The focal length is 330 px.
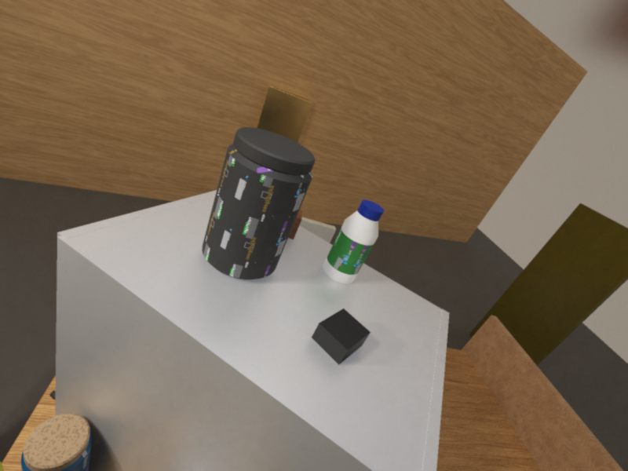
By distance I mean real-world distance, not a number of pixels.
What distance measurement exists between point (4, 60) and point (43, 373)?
6.090 feet

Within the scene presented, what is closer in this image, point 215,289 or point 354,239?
point 215,289

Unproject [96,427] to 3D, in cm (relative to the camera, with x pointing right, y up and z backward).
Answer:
(-26.9, -23.8, -40.3)

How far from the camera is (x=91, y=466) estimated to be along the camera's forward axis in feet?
1.47

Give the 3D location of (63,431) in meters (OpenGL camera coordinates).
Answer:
(-0.292, -0.229, -0.380)

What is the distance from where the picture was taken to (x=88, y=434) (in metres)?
0.39

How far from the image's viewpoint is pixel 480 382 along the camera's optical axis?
37.94 inches

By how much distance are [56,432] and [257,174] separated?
15.14 inches

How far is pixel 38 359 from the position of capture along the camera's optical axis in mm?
1377

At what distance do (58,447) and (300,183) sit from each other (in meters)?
0.40

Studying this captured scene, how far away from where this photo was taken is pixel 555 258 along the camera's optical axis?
2272mm

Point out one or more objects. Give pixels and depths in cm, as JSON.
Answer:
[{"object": "bottle", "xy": [353, 242], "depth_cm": 40.1}, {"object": "block", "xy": [340, 335], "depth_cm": 31.2}, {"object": "jar", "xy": [58, 445], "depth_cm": 36.8}]

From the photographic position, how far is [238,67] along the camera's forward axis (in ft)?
7.95

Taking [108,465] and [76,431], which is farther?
[108,465]

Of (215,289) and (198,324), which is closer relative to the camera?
(198,324)

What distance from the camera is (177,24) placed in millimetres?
2142

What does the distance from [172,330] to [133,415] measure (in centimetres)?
15.6

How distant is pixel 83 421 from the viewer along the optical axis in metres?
0.40
